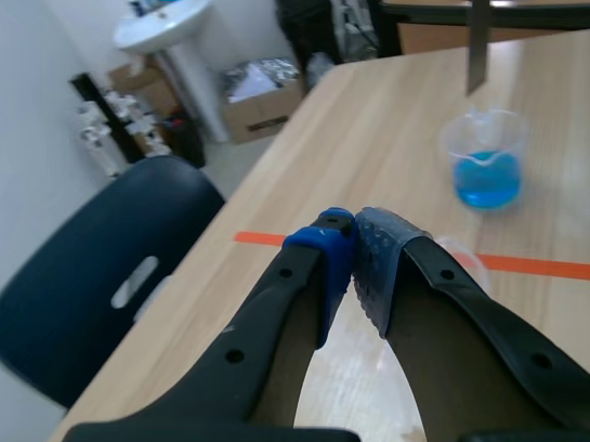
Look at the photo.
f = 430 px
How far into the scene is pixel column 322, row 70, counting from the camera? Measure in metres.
2.53 metres
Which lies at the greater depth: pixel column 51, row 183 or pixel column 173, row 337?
Pixel column 51, row 183
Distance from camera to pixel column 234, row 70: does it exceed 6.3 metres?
No
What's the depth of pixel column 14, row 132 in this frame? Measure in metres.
2.03 metres
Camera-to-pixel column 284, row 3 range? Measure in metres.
2.41 metres
